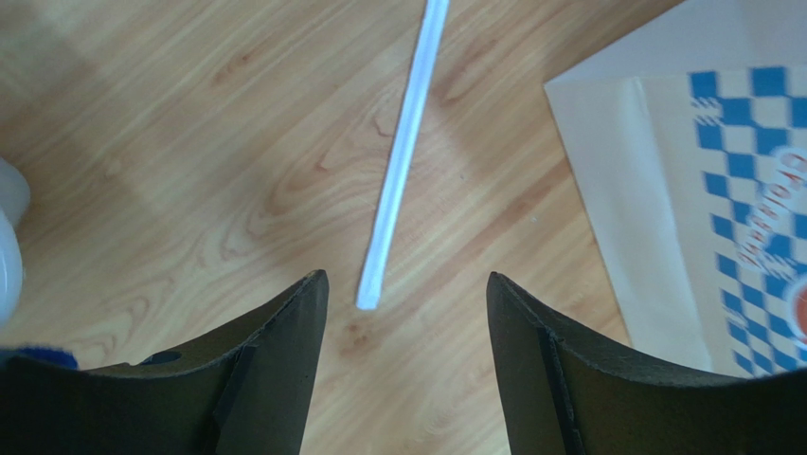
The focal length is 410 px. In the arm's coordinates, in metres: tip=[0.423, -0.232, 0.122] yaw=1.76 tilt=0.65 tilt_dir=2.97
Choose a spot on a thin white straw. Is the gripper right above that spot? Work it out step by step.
Thin white straw: at (379, 232)
Where the gripper would land: (361, 212)
Error right in the picture ~ 0.011 m
Error up in the picture ~ -0.013 m
Picture right, in the arm's axes = (cos(yaw), sin(yaw)) = (cos(1.76), sin(1.76)) = (-0.188, 0.982)
Picture up, in the arm's axes = (-sin(yaw), cos(yaw)) = (-0.982, -0.188)
Move = error right * picture right + error up * picture up = 0.011 * (-0.188, 0.982) + (-0.013) * (-0.982, -0.188) = (0.011, 0.013) m
Target = tip + move = (0.423, -0.232) + (0.011, 0.013) = (0.434, -0.219) m
Distance to move = sqrt(0.011**2 + 0.013**2) = 0.017 m
Lined up (within 0.02 m)? 0.017 < 0.02, so yes
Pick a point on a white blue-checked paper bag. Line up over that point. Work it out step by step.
White blue-checked paper bag: at (679, 108)
Where the gripper would land: (361, 212)
Error right in the picture ~ 0.127 m
Error up in the picture ~ 0.063 m
Picture right, in the arm's axes = (cos(yaw), sin(yaw)) = (cos(1.76), sin(1.76)) = (-0.188, 0.982)
Picture up, in the arm's axes = (-sin(yaw), cos(yaw)) = (-0.982, -0.188)
Move = error right * picture right + error up * picture up = 0.127 * (-0.188, 0.982) + 0.063 * (-0.982, -0.188) = (-0.086, 0.113) m
Target = tip + move = (0.423, -0.232) + (-0.086, 0.113) = (0.337, -0.119) m
Distance to move = sqrt((-0.086)**2 + 0.113**2) = 0.142 m
Lined up already (within 0.02 m)? 0.142 >= 0.02, so no
